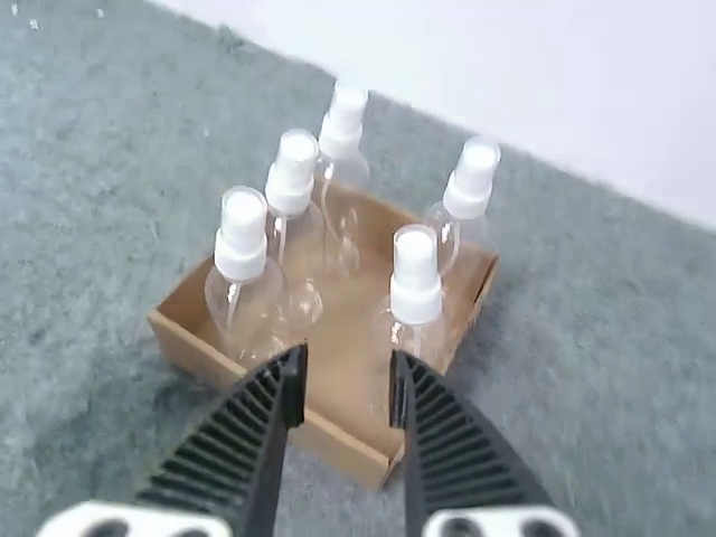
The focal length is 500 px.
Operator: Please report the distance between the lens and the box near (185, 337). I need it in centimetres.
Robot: 27.7 cm from the camera.
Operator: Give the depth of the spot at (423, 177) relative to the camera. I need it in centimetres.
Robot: Approximately 44.9 cm.
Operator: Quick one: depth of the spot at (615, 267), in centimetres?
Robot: 39.3 cm or so.
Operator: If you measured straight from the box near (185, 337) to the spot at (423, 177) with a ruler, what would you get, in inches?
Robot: Somewhere around 10.1 in.
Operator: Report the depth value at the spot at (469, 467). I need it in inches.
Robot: Somewhere near 3.5 in.
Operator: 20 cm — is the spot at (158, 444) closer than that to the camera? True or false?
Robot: false
